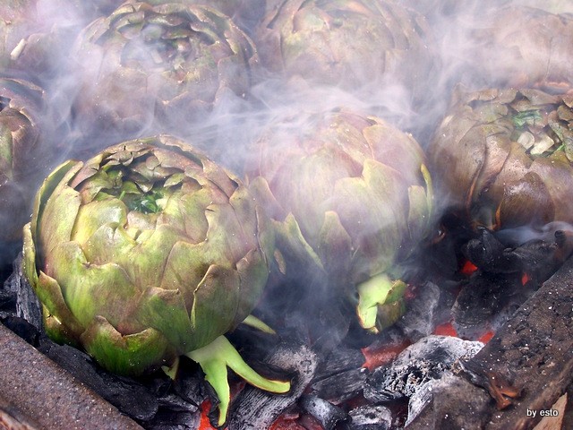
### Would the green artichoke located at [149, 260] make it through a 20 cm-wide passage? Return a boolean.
true

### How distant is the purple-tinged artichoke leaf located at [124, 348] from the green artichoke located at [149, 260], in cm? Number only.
3.6

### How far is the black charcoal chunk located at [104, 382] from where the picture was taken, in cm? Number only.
36.7

